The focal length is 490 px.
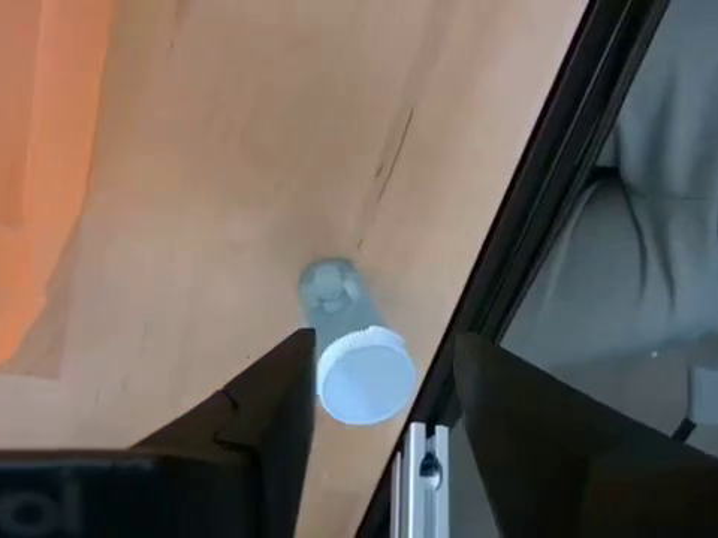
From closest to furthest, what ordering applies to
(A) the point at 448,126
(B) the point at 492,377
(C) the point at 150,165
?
(B) the point at 492,377 < (C) the point at 150,165 < (A) the point at 448,126

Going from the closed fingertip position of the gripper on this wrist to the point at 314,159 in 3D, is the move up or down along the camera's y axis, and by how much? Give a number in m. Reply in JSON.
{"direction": "up", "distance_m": 0.057}

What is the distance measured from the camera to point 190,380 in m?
0.184

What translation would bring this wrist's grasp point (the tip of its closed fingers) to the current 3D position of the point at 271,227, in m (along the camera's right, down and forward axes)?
(-0.038, -0.034, 0.058)

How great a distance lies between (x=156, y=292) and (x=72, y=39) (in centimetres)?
8.0

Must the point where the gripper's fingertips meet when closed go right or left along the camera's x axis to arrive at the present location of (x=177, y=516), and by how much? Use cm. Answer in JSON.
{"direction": "left", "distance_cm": 2.3}

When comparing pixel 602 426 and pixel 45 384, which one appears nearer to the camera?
pixel 602 426

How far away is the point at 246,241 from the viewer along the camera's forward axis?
0.547 ft

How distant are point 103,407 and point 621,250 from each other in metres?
0.581

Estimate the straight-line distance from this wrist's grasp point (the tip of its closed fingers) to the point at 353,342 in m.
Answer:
0.019

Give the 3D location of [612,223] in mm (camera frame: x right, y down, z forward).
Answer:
(311, -56, 598)

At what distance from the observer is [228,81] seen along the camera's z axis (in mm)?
145

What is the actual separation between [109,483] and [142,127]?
0.132 metres

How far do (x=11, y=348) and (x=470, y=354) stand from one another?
0.508 ft

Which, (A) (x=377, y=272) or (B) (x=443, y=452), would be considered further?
(B) (x=443, y=452)

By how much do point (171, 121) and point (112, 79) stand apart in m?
0.019

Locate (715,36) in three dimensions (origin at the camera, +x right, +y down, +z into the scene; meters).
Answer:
(0.363, -0.237, 0.498)

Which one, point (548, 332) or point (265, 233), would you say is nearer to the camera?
point (265, 233)

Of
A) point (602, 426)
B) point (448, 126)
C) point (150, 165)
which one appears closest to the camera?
point (602, 426)

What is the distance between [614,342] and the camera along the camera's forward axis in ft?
1.985

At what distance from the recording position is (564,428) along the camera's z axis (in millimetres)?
66

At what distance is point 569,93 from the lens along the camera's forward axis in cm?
17.3

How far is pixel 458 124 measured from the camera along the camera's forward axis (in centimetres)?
17.0

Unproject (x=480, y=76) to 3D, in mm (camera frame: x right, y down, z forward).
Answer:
(41, -65, 165)

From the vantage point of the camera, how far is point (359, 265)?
183 millimetres

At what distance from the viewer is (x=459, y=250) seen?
0.191 metres

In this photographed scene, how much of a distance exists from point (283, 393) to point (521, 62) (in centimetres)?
14.5
